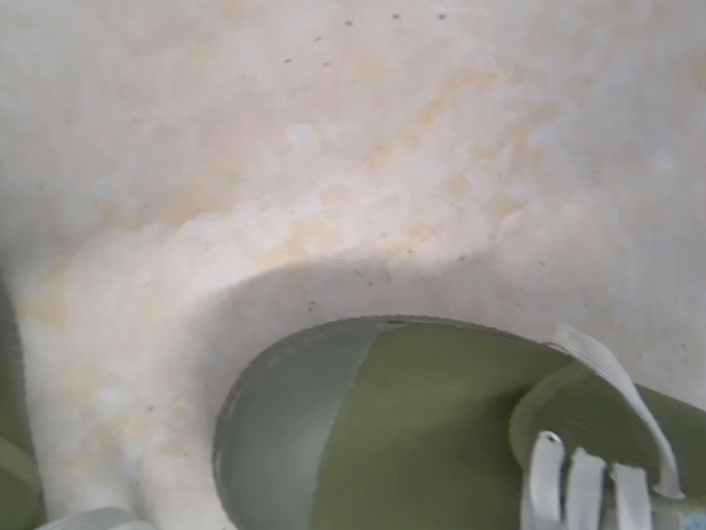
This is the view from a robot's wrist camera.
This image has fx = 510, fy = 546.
Query: Measure the straight-line distance from the surface at (59, 362) to the surface at (167, 433).
Result: 0.049 meters
Query: Okay, the surface at (234, 94) versus the surface at (590, 44): which one's closer to the camera?
Result: The surface at (234, 94)
Query: What's the depth to the surface at (61, 242)?
Result: 0.192 meters
Query: depth from camera for the surface at (167, 433)
Result: 0.197 meters
Query: In terms of depth, which comes first from the camera: the surface at (59, 362) or the surface at (360, 445)?
Result: The surface at (360, 445)
Query: How far back from the lens is the surface at (263, 253)?
Result: 0.212 meters
Query: Can you estimate how far the surface at (263, 253) is from the surface at (590, 44)?
Result: 0.191 meters
